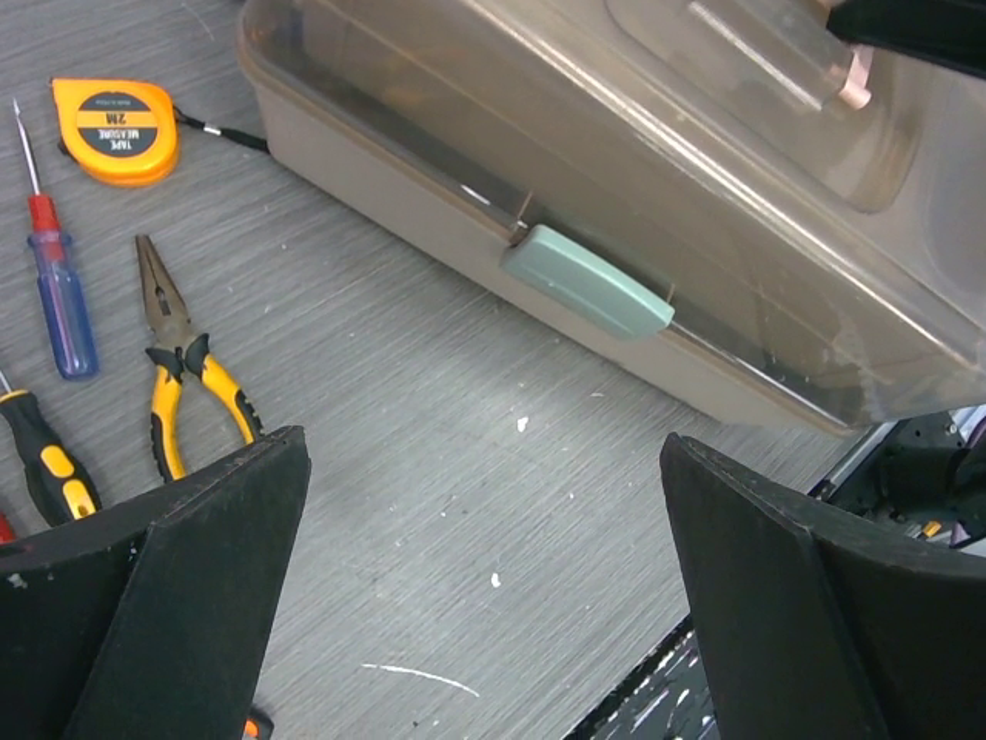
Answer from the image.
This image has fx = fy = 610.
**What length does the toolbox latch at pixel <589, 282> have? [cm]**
Approximately 9.0cm.

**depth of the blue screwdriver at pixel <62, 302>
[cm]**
Its depth is about 32.4cm.

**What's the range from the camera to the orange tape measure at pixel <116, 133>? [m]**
That's 0.341m.

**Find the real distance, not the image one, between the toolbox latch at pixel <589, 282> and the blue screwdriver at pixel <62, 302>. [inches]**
It's about 11.2in.

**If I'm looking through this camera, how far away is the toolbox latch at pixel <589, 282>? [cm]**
Looks like 31.2cm.

